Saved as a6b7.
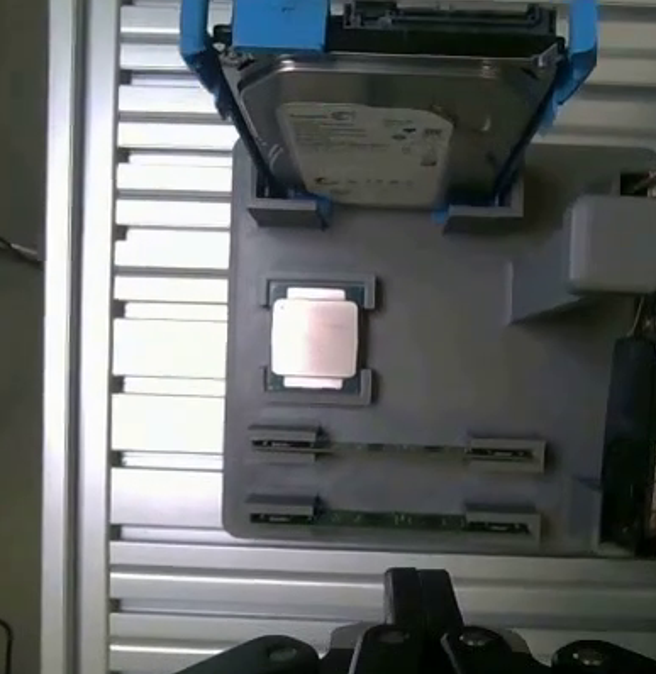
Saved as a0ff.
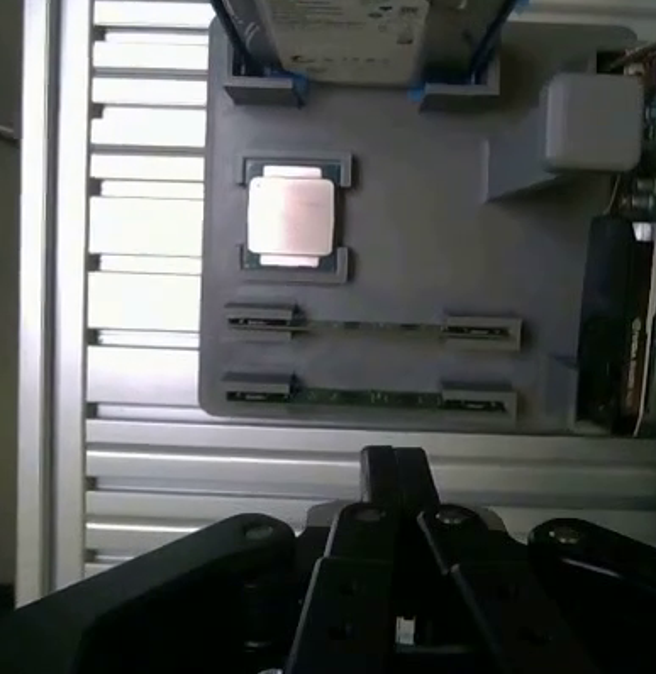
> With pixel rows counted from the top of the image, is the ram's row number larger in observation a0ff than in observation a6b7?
No.
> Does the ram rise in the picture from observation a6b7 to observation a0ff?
Yes.
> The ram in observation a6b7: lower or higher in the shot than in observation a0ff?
Lower.
